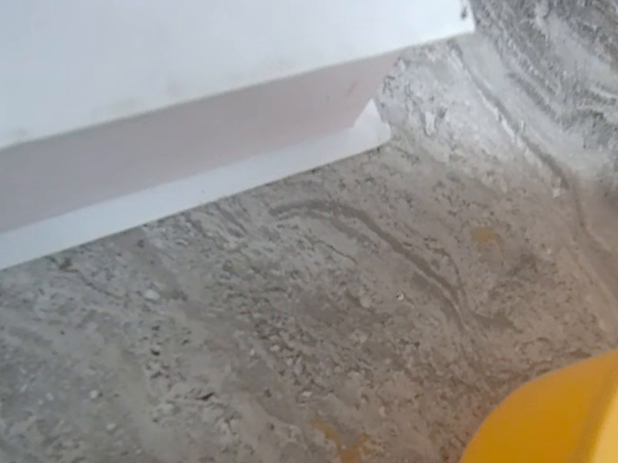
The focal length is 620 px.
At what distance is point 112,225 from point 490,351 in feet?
0.280

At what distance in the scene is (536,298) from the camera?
14.9 centimetres

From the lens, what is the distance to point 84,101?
91 millimetres

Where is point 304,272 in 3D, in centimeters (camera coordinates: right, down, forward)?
(0.0, 0.9, 13.6)

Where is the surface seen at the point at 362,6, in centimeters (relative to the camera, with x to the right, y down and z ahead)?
(1.0, -3.3, 10.6)

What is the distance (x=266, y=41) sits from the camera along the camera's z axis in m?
0.100

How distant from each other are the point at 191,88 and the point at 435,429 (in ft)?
0.275

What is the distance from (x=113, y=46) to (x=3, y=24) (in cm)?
1.3

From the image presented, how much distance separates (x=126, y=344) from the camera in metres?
0.123

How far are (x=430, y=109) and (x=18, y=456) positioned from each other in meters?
0.111

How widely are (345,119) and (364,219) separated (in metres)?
0.021

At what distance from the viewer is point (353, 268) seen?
13.9 cm

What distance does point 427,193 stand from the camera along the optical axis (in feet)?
0.489

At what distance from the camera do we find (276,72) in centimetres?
9.9

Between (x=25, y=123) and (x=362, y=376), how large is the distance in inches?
3.03

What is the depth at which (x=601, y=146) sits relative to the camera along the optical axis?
6.58 inches

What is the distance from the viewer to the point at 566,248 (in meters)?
0.155

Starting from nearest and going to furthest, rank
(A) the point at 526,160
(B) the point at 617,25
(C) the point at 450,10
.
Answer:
(C) the point at 450,10 < (A) the point at 526,160 < (B) the point at 617,25

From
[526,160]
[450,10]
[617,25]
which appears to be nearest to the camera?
[450,10]

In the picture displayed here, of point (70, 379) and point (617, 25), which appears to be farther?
point (617, 25)

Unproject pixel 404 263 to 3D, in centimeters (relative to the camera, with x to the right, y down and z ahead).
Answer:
(2.3, 0.7, 14.2)

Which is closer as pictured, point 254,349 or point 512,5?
point 254,349
